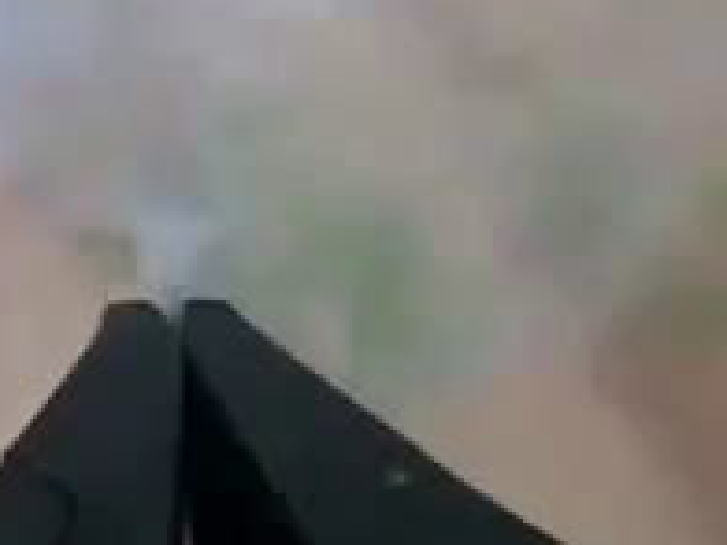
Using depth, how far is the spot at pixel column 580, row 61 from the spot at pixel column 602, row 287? 6.0cm
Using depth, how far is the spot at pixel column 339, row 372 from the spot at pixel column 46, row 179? 14.0cm
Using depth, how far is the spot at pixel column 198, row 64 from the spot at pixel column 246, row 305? 8.4cm
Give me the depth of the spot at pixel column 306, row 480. 7.5cm
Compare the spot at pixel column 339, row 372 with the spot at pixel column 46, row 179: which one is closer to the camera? the spot at pixel column 339, row 372
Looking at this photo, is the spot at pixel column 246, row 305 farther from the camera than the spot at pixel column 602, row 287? yes
